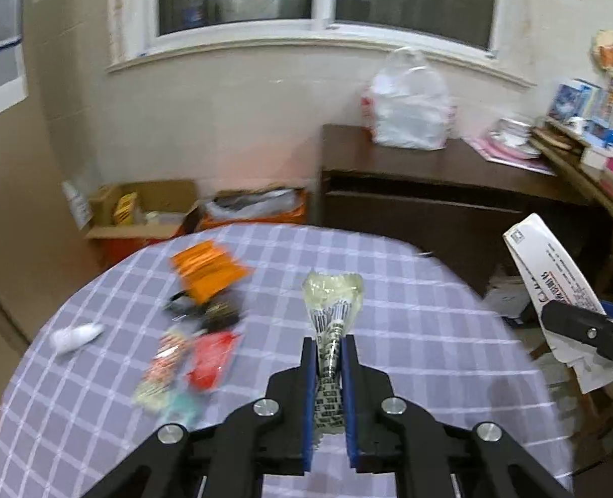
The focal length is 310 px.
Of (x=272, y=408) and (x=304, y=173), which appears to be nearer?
(x=272, y=408)

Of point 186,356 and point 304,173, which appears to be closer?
point 186,356

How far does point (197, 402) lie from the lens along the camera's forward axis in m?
0.222

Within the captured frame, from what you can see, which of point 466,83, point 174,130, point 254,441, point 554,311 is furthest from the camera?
point 174,130

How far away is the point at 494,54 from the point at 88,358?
142.0 centimetres

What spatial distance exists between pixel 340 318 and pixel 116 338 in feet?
0.856

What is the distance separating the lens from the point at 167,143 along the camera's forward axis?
1.104m

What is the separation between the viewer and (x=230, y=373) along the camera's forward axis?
0.804 feet

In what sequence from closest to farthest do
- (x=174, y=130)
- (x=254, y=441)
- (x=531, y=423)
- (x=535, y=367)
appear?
(x=254, y=441) → (x=531, y=423) → (x=535, y=367) → (x=174, y=130)

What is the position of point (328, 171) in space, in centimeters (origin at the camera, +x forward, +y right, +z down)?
(71.7, 5.0, -18.3)

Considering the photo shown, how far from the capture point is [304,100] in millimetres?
989

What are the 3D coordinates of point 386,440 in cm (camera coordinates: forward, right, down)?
(6.1, 1.9, 4.5)

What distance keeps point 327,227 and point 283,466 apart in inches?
29.56

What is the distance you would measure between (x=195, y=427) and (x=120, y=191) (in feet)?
4.159

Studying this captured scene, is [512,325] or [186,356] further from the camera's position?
[512,325]

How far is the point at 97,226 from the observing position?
3.582 feet

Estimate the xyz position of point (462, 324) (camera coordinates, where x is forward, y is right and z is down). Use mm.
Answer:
(284, 161, 76)

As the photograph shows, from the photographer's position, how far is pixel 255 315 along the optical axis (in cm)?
29.7

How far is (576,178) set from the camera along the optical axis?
67.3 centimetres

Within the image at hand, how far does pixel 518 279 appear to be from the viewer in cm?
95.8

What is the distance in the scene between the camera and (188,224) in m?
1.100

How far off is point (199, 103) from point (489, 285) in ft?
4.060

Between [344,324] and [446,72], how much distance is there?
1.107 meters
